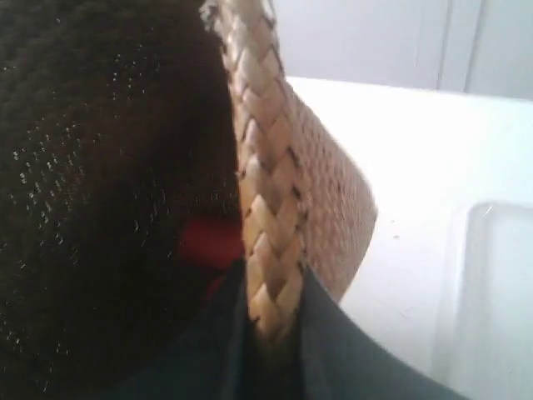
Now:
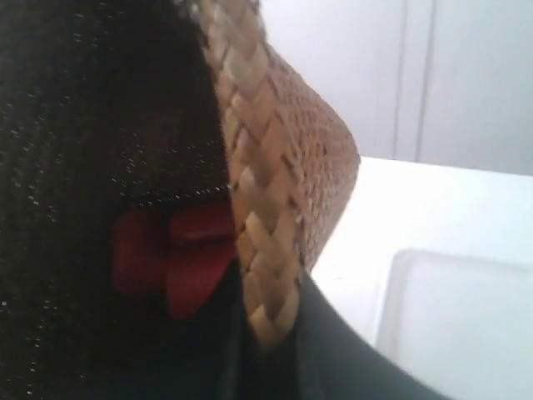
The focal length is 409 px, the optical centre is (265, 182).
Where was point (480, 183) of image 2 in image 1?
out of view
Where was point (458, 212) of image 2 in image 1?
out of view
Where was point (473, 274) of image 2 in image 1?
out of view
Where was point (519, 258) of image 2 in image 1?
out of view
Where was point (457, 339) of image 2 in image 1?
out of view
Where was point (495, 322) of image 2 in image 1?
out of view
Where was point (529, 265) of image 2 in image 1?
out of view
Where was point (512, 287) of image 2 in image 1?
out of view
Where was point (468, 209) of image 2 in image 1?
out of view
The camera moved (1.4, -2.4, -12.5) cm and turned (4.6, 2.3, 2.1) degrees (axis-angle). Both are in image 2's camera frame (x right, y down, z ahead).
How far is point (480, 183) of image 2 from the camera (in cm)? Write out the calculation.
Same point in image 1: out of view, so can't triangulate
Estimated depth ≈ 66.1 cm
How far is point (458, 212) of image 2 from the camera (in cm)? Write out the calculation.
Same point in image 1: out of view, so can't triangulate
Estimated depth ≈ 61.5 cm
